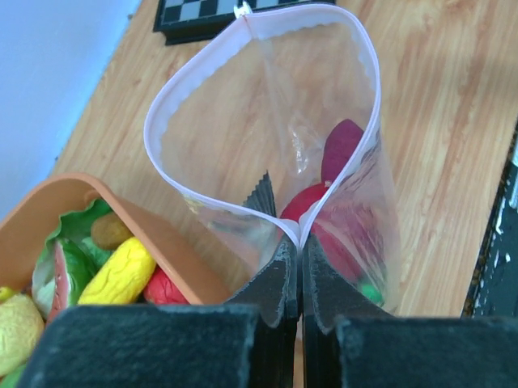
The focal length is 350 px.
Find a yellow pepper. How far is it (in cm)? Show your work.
Pixel: (115, 287)
Endpoints: (102, 267), (137, 295)
Apparent size = √((137 − 102)² + (295 − 267)²) = 45 px
Physical size ≈ 4.8 cm
Distance from the camera = focal length × physical size / apparent size = 350 × 4.8 / 45 = 37.3 cm
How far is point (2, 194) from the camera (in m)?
0.58
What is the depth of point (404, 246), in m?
0.44
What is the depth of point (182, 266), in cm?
36.7
